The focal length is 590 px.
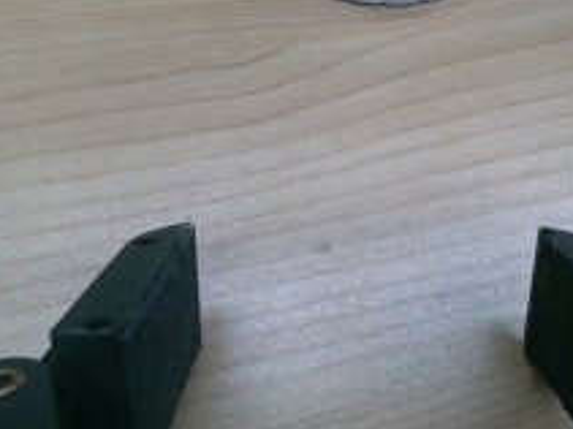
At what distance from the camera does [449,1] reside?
20.3cm

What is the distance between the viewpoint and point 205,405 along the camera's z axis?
0.135m

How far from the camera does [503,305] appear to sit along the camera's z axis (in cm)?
14.9

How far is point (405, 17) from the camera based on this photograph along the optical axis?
0.199 m

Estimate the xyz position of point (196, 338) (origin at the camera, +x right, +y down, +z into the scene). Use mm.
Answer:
(-17, 24, 113)

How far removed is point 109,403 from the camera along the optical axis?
70 millimetres

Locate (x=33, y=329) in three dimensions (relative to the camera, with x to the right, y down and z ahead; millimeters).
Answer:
(-60, 28, 142)

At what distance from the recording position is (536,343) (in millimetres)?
117

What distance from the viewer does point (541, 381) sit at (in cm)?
13.7

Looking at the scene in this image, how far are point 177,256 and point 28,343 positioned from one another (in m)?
0.069

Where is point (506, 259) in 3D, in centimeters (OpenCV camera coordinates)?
(5.9, 1.2, 15.6)

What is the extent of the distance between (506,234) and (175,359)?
10.5 centimetres

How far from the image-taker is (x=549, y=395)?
13.4cm

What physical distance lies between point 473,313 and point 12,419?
117 mm

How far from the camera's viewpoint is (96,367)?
69 millimetres
